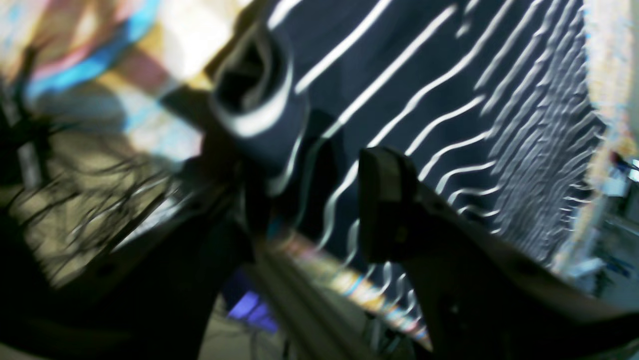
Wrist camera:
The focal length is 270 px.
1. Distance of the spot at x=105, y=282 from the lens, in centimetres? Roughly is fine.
5 cm.
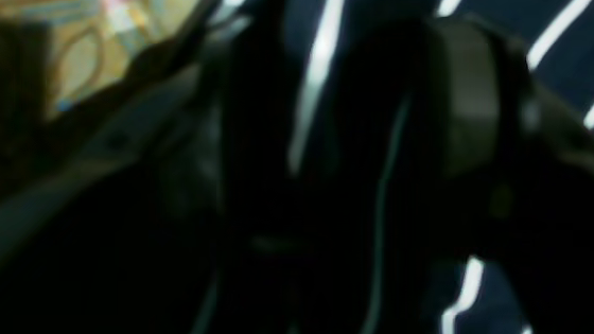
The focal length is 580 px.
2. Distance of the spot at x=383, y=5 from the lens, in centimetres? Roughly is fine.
12 cm.
